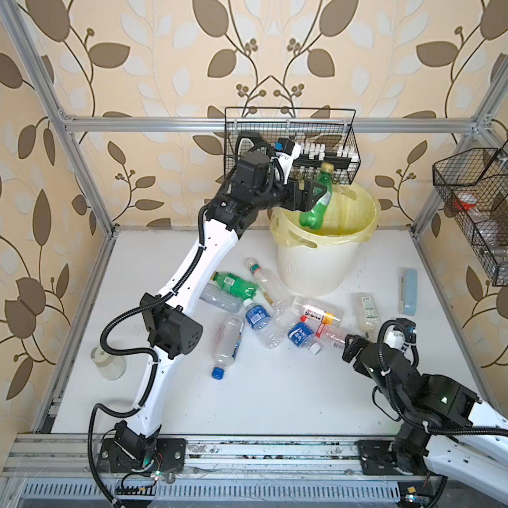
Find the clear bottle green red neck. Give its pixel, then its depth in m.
(268, 284), 1.026 m
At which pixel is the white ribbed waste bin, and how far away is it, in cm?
(318, 267), 91.6 cm
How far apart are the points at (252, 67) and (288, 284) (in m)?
0.63
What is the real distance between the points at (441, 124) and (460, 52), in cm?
17.7
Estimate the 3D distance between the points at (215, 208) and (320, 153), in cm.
37.5
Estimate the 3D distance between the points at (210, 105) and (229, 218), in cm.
47.2
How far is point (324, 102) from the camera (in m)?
0.90
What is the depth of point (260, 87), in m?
0.86
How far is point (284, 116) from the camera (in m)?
0.92
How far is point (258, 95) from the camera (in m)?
0.88
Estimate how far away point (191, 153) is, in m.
1.02
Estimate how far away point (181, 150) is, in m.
1.01
